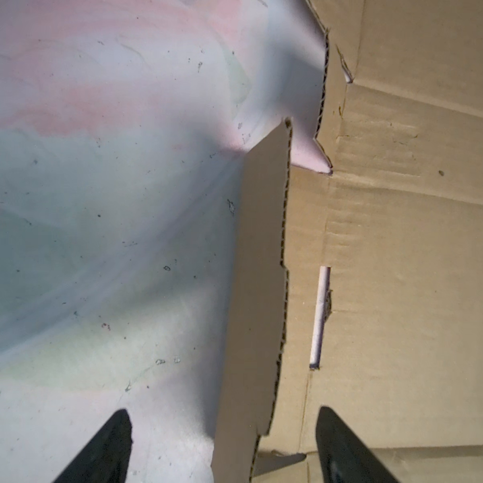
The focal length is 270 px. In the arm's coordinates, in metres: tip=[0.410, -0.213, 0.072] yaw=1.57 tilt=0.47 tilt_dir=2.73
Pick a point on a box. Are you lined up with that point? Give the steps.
Box: pixel (458, 222)
Spot straight below the gripper: (196, 355)
Gap right in the image ≈ 0.175 m
Gap up in the image ≈ 0.073 m
Image right, in the arm's axes = (cos(yaw), sin(yaw)) = (cos(1.57), sin(1.57)) = (0.001, 1.000)
Image up, in the arm's axes = (-sin(yaw), cos(yaw)) = (-1.000, 0.001)
Move = gap right × image right + gap up × image up = 0.175 × (0.001, 1.000) + 0.073 × (-1.000, 0.001) = (-0.073, 0.175) m
Goal = tip + move = (0.410, -0.213) + (-0.073, 0.175) = (0.337, -0.038) m
Length of the move = √((-0.073)² + 0.175²) = 0.190 m
Lined up (within 0.02 m)? 0.190 ≥ 0.02, so no
